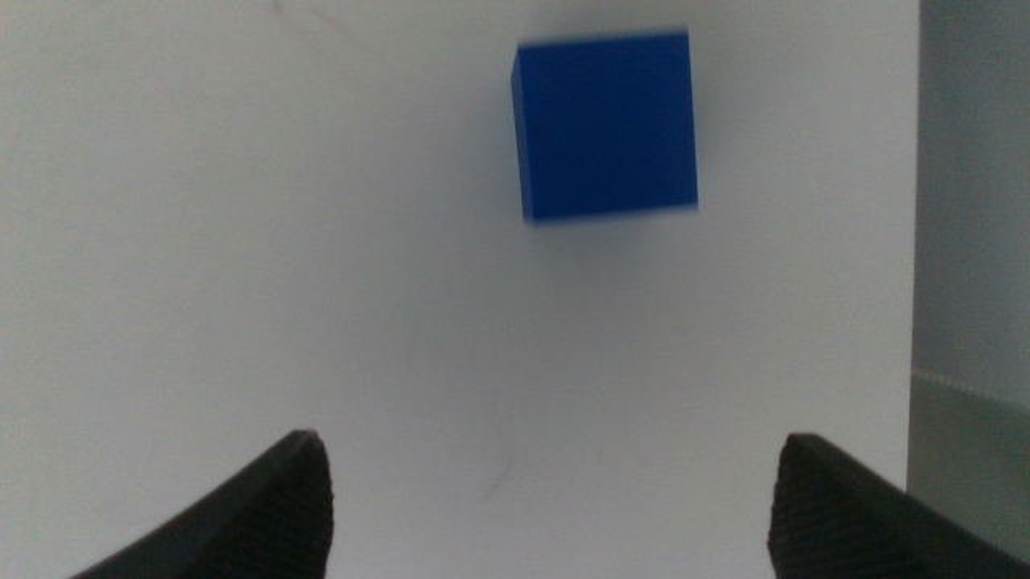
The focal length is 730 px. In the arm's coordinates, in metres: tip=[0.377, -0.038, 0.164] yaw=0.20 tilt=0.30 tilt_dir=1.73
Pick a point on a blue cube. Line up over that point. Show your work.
Blue cube: at (602, 98)
Spot straight below the gripper: (528, 351)
Error right in the picture ~ 0.020 m
Error up in the picture ~ 0.082 m
Picture right, in the arm's axes = (cos(yaw), sin(yaw)) = (cos(0.20), sin(0.20)) = (0.980, 0.199)
Picture up, in the arm's axes = (-sin(yaw), cos(yaw)) = (-0.199, 0.980)
Move = error right * picture right + error up * picture up = 0.020 * (0.980, 0.199) + 0.082 * (-0.199, 0.980) = (0.003, 0.084) m
Target = tip + move = (0.377, -0.038) + (0.003, 0.084) = (0.380, 0.046) m
Length of the move = sqrt(0.003**2 + 0.084**2) = 0.084 m
Lined up before moving (within 0.02 m)? 0.084 >= 0.02, so no
